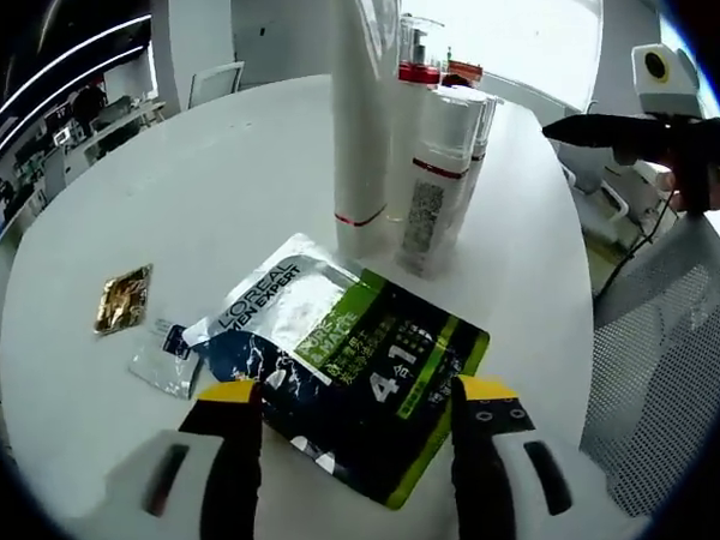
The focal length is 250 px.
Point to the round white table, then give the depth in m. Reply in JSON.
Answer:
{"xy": [207, 195], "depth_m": 0.244}

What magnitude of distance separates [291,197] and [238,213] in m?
0.055

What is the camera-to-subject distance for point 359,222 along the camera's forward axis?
16.4cm

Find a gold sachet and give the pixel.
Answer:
[123,300]

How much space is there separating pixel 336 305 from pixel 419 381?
6.8cm

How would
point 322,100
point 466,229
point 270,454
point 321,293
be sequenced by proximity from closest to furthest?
point 270,454 < point 321,293 < point 466,229 < point 322,100

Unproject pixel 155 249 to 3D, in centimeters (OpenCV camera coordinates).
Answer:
(-20.0, -2.0, 18.8)

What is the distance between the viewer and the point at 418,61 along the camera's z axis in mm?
122

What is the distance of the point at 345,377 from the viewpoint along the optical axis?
0.420ft

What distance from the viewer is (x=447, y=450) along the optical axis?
104mm

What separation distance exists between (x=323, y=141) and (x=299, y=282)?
261 mm

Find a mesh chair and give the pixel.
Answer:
(663, 375)

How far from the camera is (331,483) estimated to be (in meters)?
0.092

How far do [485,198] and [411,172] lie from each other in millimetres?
177

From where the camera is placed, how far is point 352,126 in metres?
0.115

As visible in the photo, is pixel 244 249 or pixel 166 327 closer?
pixel 166 327

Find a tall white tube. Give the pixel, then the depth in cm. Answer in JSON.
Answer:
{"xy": [369, 99], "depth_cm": 10.3}

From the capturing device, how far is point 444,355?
0.456 ft

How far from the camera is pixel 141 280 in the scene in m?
0.163

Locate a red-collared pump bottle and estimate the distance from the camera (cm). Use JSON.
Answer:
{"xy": [417, 69], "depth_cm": 12.3}

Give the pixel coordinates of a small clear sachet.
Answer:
(165, 357)

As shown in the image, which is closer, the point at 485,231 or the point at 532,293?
the point at 532,293

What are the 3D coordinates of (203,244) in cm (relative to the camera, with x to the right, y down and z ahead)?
(-13.8, -2.2, 19.3)
